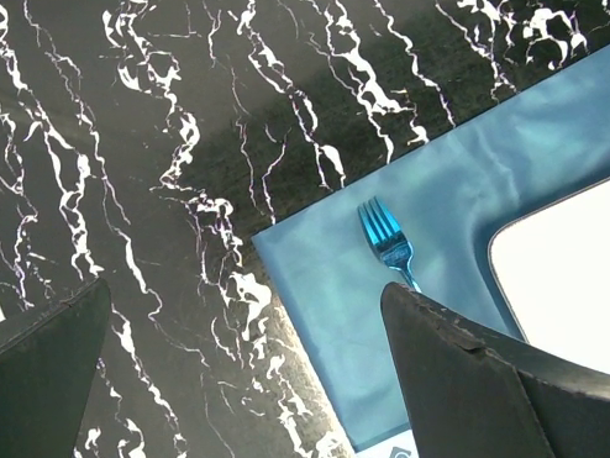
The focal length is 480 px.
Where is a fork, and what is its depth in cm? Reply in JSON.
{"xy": [385, 235], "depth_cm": 37.2}
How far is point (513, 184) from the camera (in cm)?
35.9
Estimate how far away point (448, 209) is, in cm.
37.1
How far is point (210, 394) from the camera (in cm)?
42.0
